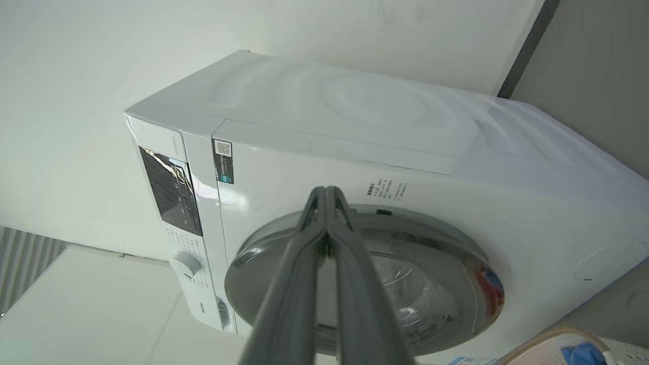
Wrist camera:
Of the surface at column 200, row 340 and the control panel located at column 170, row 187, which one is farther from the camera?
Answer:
surface at column 200, row 340
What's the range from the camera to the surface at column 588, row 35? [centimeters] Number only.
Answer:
56.5
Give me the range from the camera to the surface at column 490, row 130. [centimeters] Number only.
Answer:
49.2
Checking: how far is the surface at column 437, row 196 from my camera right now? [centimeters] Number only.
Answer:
33.7
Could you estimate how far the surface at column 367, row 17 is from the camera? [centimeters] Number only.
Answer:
73.0
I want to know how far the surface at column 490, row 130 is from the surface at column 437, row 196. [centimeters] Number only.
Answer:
26.7
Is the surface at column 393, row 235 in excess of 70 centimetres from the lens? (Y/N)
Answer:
N
